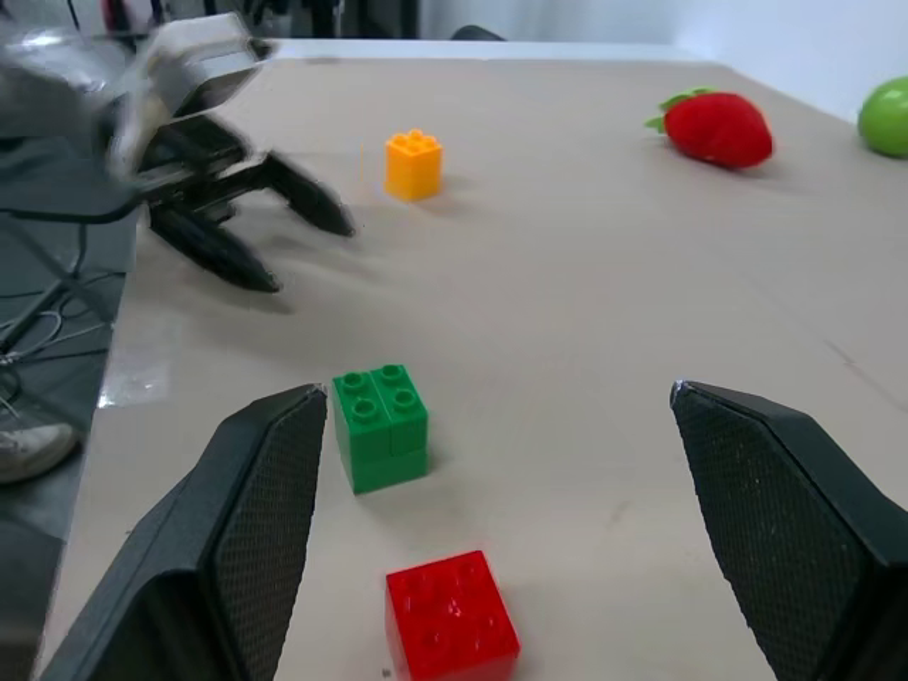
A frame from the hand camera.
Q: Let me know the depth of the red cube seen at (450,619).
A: 14.9 cm.
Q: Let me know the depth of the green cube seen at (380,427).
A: 20.0 cm.
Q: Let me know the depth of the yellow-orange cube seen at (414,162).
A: 38.8 cm.
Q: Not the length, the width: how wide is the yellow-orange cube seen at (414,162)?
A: 4.0 cm.
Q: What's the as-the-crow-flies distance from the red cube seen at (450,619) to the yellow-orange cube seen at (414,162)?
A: 31.0 cm.
